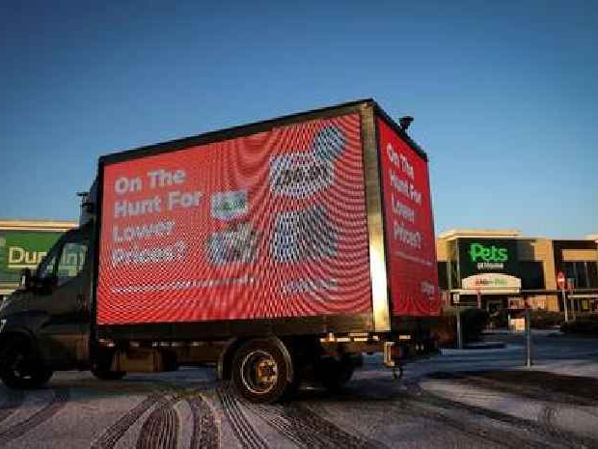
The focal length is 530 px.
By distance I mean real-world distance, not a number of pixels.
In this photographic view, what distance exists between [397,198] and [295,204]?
145 centimetres

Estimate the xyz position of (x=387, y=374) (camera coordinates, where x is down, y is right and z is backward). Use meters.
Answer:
(3.15, 1.86, -11.17)

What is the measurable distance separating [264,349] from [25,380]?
5.01 meters

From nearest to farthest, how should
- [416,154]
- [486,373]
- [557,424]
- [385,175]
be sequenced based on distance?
1. [557,424]
2. [385,175]
3. [416,154]
4. [486,373]

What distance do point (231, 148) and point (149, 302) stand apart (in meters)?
2.63

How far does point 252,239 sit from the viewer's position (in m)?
7.31

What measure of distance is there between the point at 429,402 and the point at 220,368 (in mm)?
2933

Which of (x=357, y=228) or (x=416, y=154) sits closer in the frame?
(x=357, y=228)

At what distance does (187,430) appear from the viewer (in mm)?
5734

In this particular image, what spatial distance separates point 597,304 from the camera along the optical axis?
61.5 meters

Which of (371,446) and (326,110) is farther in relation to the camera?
(326,110)

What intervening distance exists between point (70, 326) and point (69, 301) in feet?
1.42

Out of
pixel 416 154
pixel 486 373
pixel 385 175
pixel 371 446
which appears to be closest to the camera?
pixel 371 446

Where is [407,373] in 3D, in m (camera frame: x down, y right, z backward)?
(3.13, 2.29, -11.19)

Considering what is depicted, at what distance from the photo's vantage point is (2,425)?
6.14 meters

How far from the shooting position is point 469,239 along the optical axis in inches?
2289

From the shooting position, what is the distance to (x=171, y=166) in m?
8.19

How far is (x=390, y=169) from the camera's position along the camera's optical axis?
725 centimetres

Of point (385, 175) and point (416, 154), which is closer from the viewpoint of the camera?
point (385, 175)

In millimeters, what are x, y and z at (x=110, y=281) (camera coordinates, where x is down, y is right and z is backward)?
(904, -2997, -8419)

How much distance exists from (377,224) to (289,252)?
48.5 inches

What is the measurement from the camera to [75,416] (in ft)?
21.5

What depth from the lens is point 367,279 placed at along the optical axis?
6.57 metres
